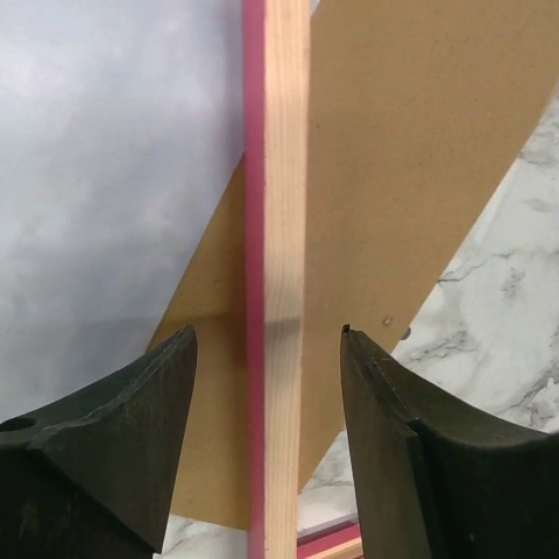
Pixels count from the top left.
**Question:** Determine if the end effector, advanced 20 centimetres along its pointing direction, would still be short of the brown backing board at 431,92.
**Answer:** No.

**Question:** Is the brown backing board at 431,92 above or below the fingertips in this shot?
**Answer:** Above.

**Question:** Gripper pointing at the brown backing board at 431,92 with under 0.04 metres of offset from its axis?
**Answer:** No.

